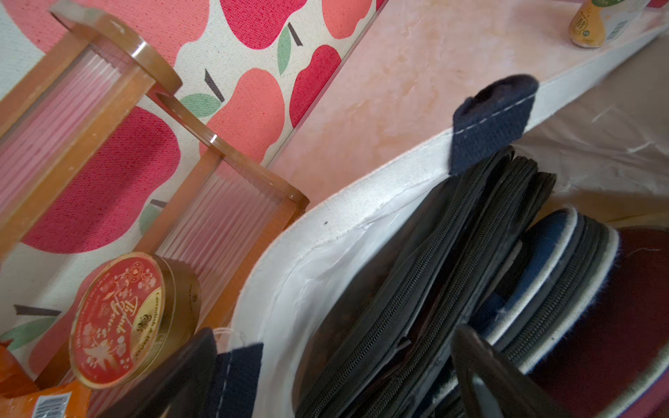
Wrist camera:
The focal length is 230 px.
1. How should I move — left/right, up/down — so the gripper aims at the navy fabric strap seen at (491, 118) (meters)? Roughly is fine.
0.06 meters right, then 0.08 meters up
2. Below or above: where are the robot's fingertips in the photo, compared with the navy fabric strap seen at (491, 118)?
below
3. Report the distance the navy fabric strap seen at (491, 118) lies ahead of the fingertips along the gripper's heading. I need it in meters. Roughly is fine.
~0.03 meters
